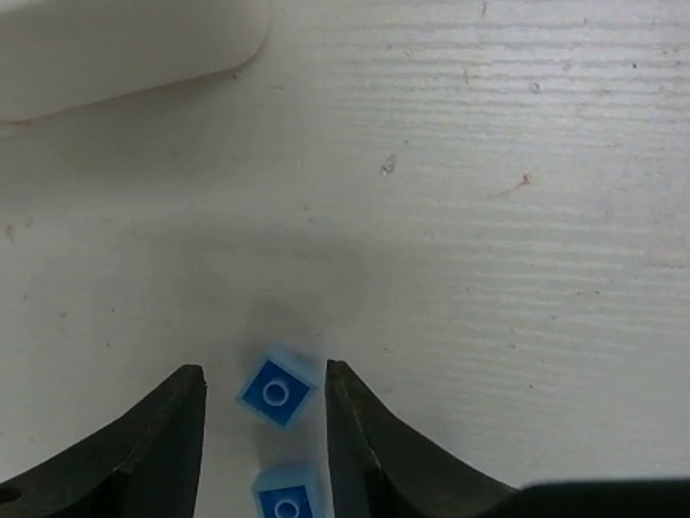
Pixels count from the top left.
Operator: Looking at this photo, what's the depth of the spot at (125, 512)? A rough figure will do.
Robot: The camera is 8 centimetres from the spot at (125, 512).
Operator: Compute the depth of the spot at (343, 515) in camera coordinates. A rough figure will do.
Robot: The spot at (343, 515) sits about 11 centimetres away.
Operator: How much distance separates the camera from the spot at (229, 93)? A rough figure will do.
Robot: Somewhere near 16 centimetres.
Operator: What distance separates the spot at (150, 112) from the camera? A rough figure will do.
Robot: The spot at (150, 112) sits about 16 centimetres away.
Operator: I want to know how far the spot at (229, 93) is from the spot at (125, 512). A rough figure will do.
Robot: Best guess: 11 centimetres.
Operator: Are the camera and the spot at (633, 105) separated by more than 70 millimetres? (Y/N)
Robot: Y
